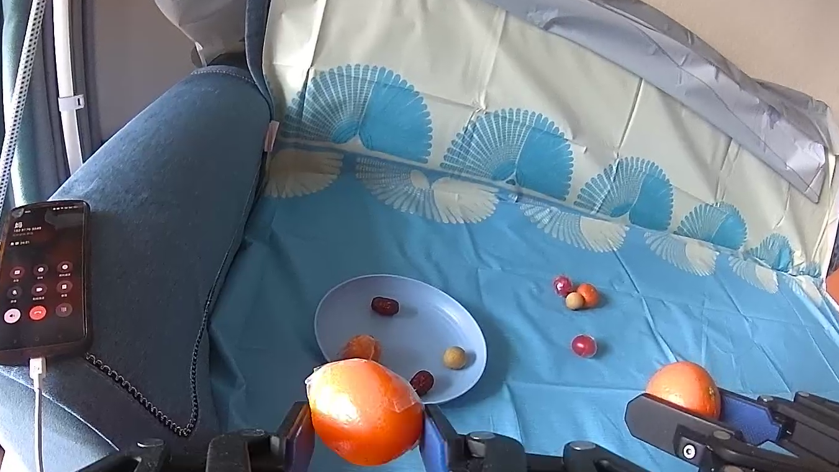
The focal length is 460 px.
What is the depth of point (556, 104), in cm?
77.6
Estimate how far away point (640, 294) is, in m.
0.72
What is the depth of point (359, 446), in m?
0.13
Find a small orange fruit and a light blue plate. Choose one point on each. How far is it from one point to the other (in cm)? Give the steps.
Small orange fruit: pixel (366, 413), depth ≈ 13.5 cm
Light blue plate: pixel (431, 320), depth ≈ 57.5 cm
Offset across the image ≈ 8.0 cm
Depth offset = 57.5 − 13.5 = 44.0 cm
Straight-line distance = √(offset across the image² + depth offset²) = √(8.0² + 44.0²) = 44.7 cm
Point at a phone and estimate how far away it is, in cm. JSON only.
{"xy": [38, 304], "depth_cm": 25.7}
